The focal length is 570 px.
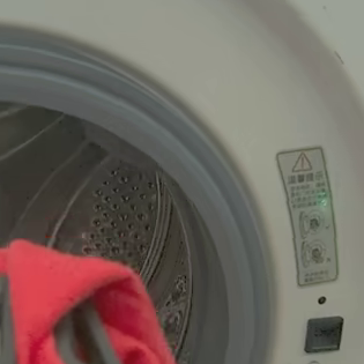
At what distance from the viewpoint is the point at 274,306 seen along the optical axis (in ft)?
1.059

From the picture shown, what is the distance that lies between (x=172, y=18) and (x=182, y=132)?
52mm

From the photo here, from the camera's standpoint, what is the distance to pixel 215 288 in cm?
31.3

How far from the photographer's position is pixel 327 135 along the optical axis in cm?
30.4

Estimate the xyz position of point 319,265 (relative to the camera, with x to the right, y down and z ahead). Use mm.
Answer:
(71, 46, 325)

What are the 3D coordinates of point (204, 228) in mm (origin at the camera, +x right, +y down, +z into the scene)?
(10, 25, 297)

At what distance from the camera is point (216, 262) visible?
303 mm

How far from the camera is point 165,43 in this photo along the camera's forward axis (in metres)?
0.266

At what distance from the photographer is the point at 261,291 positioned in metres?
0.313

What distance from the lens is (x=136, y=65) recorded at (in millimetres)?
264

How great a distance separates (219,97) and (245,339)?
13.0 centimetres

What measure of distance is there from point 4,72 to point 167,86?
0.076 meters

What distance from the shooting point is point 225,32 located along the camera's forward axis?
274mm

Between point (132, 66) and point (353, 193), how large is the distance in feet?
0.439

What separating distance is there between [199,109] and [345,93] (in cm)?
6.9

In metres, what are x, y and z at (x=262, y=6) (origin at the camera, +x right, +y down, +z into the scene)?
(0.035, -0.078, 0.270)

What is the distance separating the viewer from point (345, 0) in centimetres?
27.8
